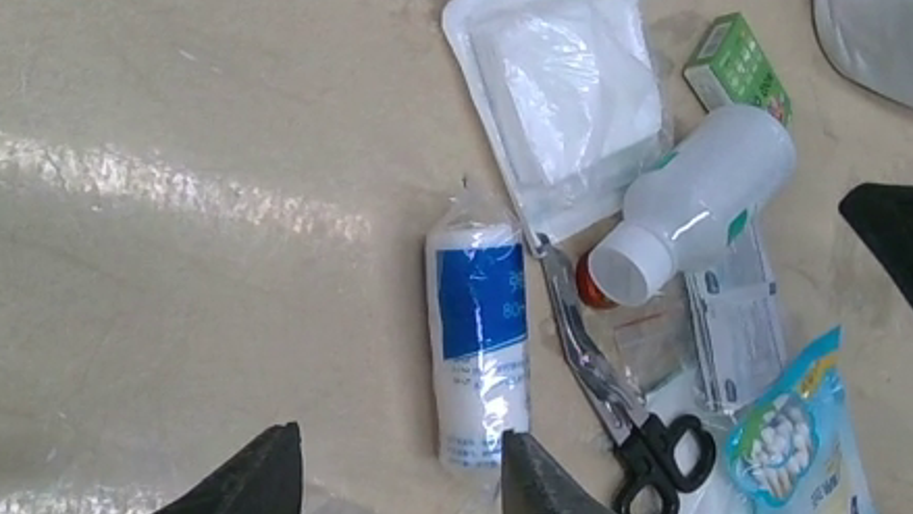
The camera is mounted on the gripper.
Operator check: the blue packet @ (793, 456) left or right of TCP?
right
what depth is the blue packet @ (793, 456) at
0.394 m
Horizontally speaking, is the green packet @ (728, 71) right of the tool tip?
yep
How far ahead of your fingertips is the green packet @ (728, 71), counting only the way the gripper faces?
0.235 m
